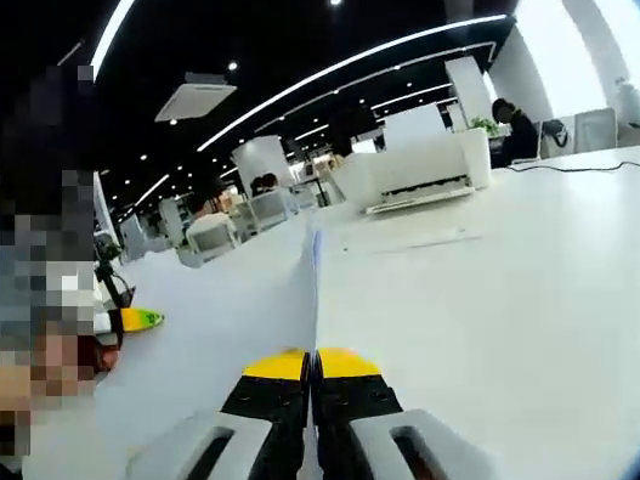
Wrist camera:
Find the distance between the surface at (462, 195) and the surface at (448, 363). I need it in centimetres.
It comes to 51.5 cm.
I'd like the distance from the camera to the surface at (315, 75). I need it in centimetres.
361.5 cm or so.
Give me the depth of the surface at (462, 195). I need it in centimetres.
54.3 cm.
